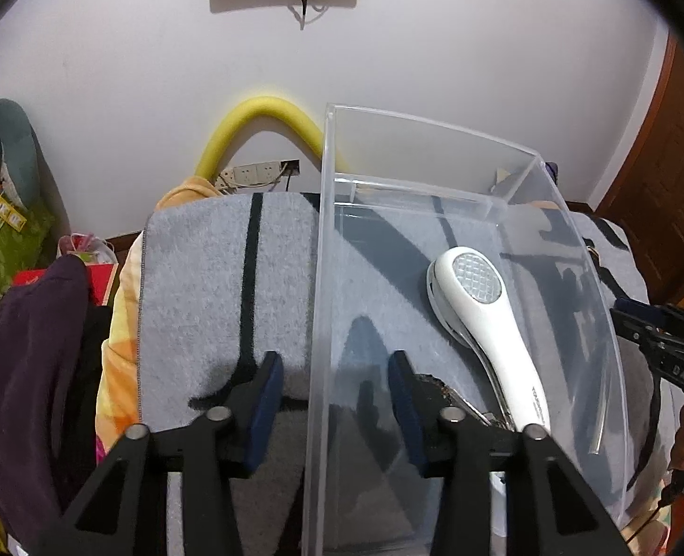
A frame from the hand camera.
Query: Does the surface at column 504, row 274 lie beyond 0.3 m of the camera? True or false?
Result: False
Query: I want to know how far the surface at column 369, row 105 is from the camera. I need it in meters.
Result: Roughly 0.865 m
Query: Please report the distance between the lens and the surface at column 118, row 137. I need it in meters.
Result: Roughly 0.683 m
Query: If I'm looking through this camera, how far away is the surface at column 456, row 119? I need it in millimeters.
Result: Roughly 950 mm
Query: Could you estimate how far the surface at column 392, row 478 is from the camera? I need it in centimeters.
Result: Roughly 12.4 cm
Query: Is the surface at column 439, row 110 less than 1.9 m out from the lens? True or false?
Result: True
